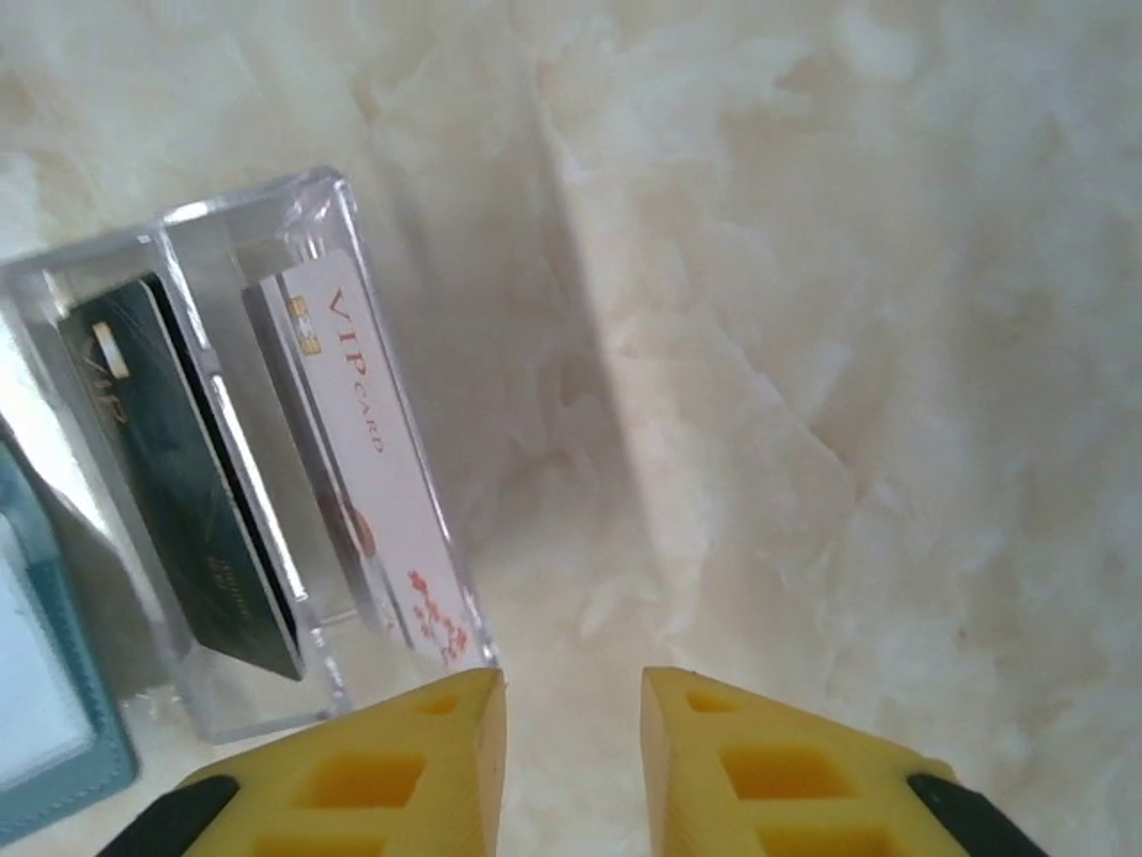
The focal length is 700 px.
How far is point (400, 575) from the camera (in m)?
0.15
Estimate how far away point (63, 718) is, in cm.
16.0
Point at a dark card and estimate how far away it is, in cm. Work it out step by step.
Location: (125, 338)
Opposite edges: (106, 294), (270, 670)
Size in the image = sqrt((270 - 106)^2 + (670 - 294)^2) = 410 px
Real size ≈ 8.5 cm
Distance = focal length * real size / size in the image = 700 * 8.5 / 410 = 14.5 cm
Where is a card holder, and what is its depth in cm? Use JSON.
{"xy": [100, 768], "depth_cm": 16.1}
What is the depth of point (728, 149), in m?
0.19
